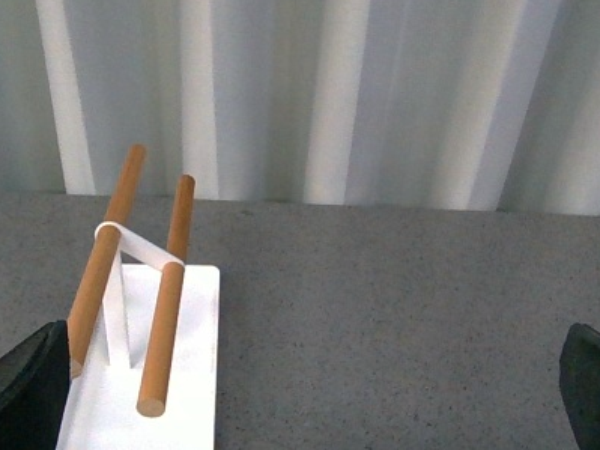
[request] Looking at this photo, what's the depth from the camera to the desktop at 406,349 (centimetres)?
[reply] Roughly 51.1 cm.
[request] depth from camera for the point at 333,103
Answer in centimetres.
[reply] It's roughly 63.9 cm from the lens.
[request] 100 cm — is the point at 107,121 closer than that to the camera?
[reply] Yes
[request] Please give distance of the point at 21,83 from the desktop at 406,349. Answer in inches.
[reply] I get 19.1 in.
